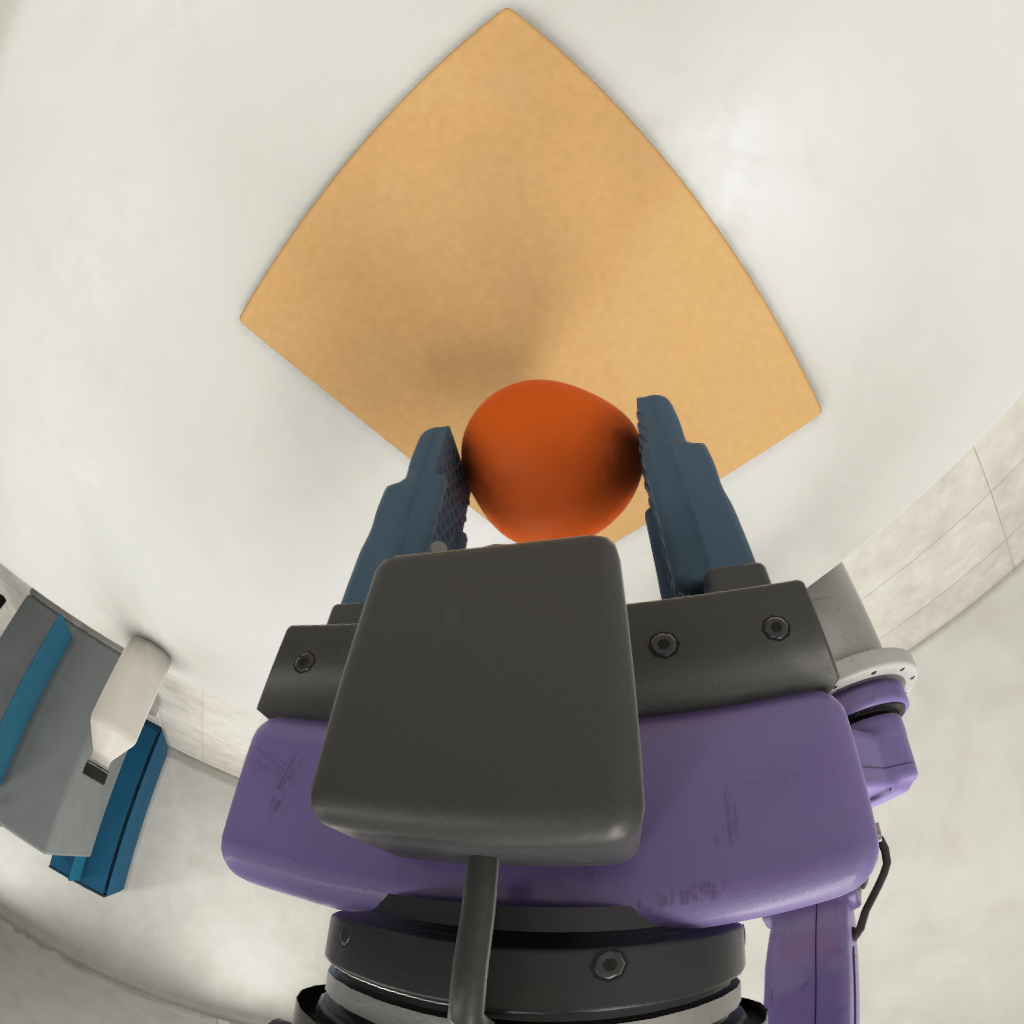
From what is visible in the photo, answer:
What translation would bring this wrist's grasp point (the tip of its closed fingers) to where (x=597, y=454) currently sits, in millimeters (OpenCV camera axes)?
(13, 5, -17)

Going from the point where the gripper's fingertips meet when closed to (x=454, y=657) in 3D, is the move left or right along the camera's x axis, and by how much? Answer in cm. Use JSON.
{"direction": "left", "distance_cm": 1.8}

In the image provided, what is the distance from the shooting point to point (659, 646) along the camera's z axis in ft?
0.215

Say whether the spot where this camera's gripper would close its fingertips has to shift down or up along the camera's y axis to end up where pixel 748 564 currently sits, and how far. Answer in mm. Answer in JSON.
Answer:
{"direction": "down", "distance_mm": 32}

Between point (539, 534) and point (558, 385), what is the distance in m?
0.049

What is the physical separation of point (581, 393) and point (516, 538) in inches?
2.06

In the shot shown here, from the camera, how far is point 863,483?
0.284 m

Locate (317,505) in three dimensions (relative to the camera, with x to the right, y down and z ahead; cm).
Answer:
(-14.2, -0.5, 33.0)

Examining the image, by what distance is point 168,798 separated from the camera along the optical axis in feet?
13.502

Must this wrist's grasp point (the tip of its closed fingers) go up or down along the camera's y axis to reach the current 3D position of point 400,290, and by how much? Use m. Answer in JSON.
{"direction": "up", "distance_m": 0.090}

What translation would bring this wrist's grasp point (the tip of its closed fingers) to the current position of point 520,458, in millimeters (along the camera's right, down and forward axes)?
(-10, 6, -17)

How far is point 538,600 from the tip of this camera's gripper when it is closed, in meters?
0.111

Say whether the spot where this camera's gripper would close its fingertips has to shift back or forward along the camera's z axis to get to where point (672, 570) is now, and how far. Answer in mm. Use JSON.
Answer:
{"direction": "back", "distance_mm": 65}

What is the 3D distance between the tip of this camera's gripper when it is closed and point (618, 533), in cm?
17.7

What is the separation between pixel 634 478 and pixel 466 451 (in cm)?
5.4

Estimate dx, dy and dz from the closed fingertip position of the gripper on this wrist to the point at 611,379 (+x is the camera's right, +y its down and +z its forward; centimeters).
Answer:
(4.1, -4.9, 8.9)

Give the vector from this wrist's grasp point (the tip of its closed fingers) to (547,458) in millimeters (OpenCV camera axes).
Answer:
(-2, 6, -19)

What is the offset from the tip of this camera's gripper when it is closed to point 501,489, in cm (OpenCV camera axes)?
(-1.5, 1.5, -1.3)

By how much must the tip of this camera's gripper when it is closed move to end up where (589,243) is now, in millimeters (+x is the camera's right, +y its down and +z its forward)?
(24, -105, 42)

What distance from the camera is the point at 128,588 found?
1.443ft
